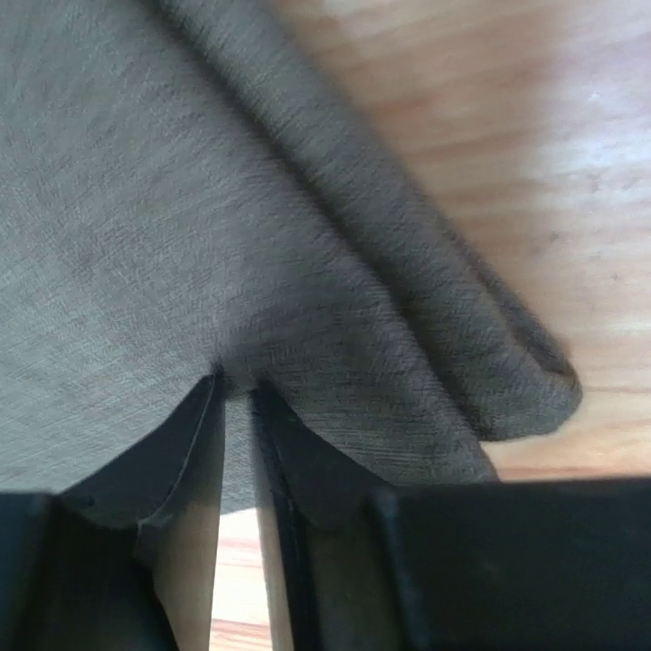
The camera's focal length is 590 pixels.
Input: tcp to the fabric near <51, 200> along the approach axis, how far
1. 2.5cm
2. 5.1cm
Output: 1. 2.5cm
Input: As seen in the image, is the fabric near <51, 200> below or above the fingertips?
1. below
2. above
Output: 2. above
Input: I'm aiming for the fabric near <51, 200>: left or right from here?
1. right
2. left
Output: 2. left
